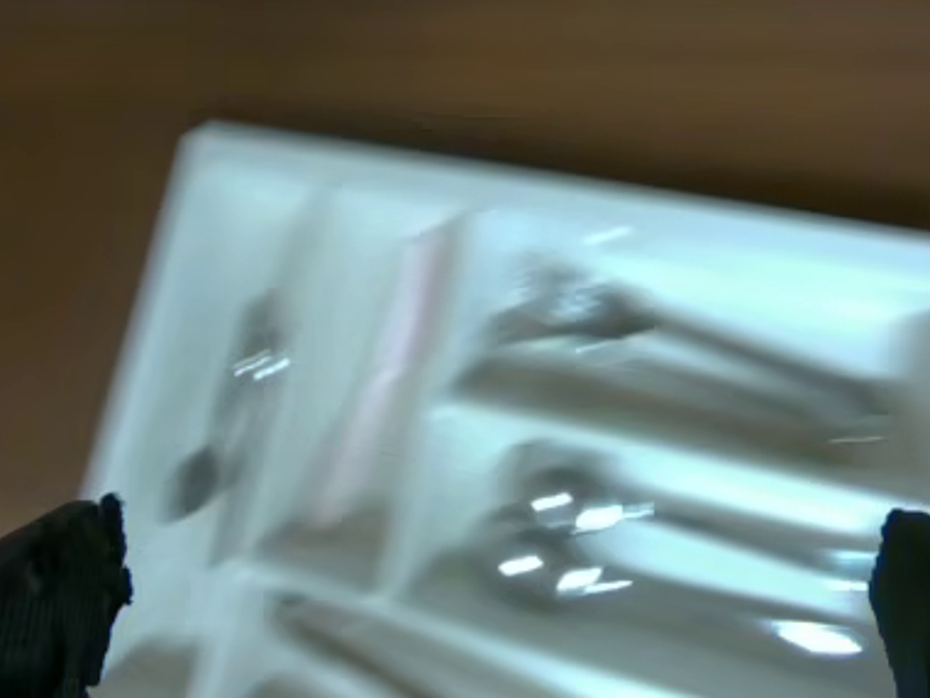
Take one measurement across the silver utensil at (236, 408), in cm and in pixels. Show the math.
Real size ≈ 12.2 cm
Edges: (192, 513), (276, 318)
Apparent size = √((276 - 192)² + (513 - 318)²) = 212 px
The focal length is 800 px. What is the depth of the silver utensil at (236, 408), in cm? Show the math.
Distance from the camera = focal length · real size / apparent size = 800 · 12.2 / 212 = 46.0 cm
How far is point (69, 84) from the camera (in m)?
0.543
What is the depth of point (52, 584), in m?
0.080
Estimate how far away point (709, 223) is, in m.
0.377
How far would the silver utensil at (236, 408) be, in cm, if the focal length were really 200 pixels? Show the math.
Distance from the camera = focal length · real size / apparent size = 200 · 12.2 / 212 = 11.5 cm
